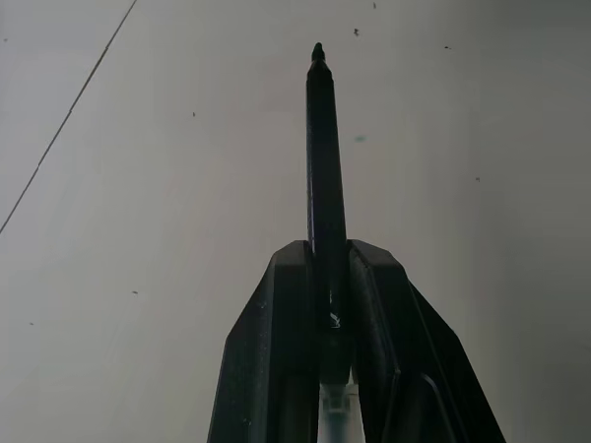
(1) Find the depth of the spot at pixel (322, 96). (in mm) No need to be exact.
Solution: 109 mm
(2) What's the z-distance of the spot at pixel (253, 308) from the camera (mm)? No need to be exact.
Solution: 71 mm
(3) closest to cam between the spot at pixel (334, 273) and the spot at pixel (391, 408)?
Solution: the spot at pixel (391, 408)
